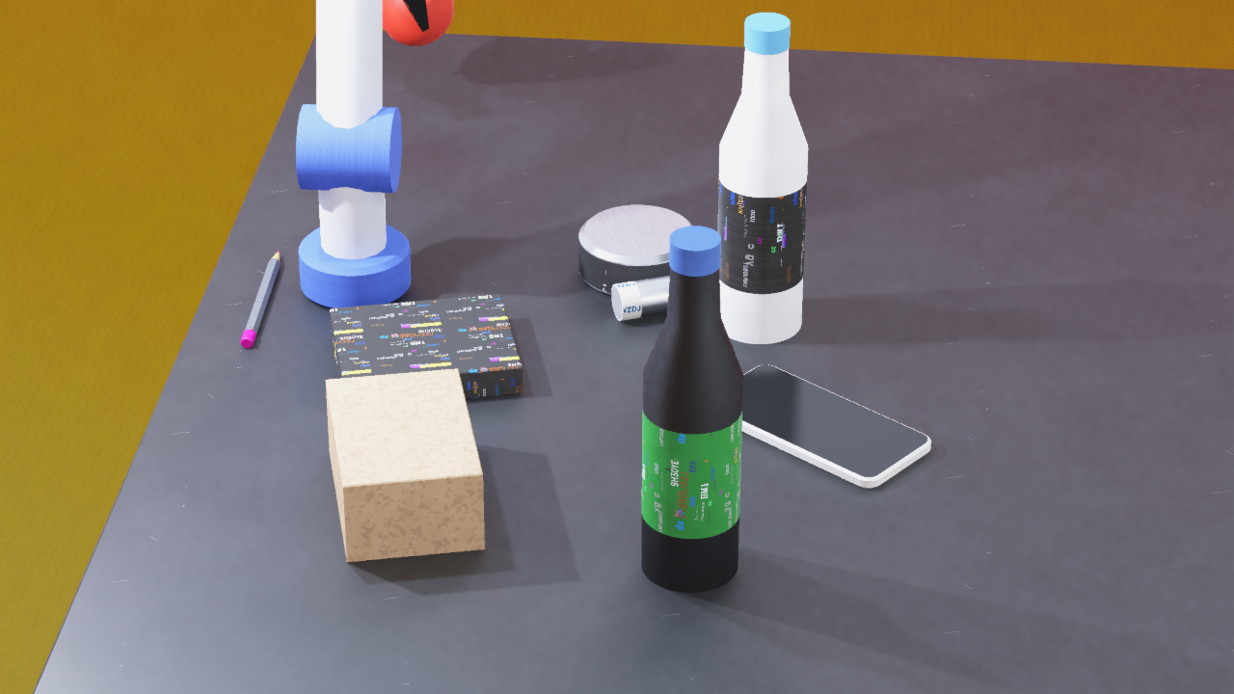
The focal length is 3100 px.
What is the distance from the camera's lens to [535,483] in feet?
6.556

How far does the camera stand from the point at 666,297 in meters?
2.167

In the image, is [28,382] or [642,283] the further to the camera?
[28,382]

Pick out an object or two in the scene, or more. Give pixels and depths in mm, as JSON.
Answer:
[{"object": "phone", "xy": [827, 428], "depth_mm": 2040}, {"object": "bottle", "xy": [691, 428], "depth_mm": 1834}]

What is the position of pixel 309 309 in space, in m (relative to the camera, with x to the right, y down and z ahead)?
(-0.216, -0.026, 2.187)

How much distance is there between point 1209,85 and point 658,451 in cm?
83.3

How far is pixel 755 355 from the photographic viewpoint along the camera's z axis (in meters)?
2.136

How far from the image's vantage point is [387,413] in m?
1.964

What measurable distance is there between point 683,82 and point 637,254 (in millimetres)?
350

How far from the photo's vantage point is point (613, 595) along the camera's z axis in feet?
6.211

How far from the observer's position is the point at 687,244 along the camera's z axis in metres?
1.795

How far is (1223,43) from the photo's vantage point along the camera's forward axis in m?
4.691

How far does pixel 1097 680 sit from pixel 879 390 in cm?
33.8

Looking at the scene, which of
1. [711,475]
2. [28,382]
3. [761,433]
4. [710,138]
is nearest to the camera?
[711,475]

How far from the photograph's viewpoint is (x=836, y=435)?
203.3 cm

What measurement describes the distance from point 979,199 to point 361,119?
493 millimetres

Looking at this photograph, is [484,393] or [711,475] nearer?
[711,475]

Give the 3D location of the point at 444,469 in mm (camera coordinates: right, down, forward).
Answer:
(-106, 76, 1908)
